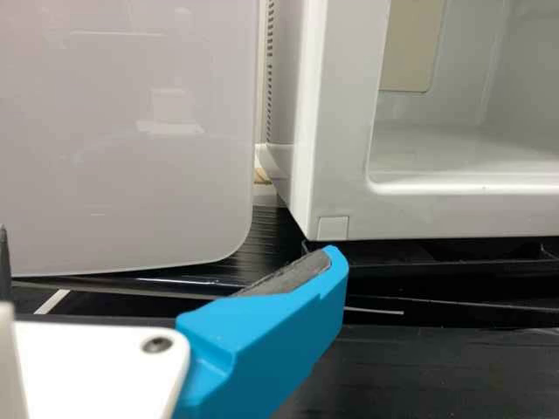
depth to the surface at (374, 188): 25 centimeters
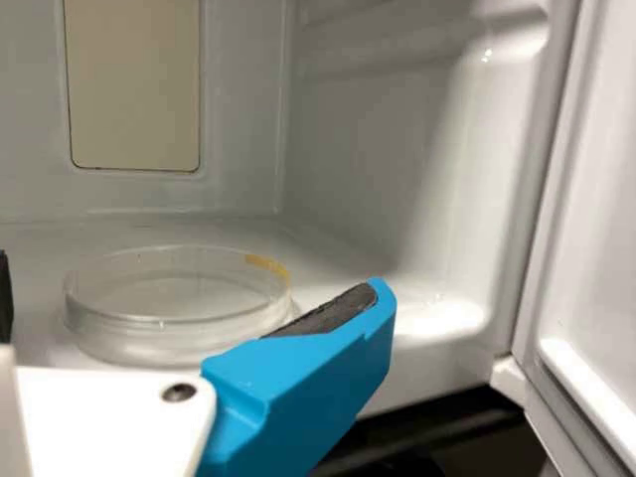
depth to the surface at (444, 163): 26 centimeters
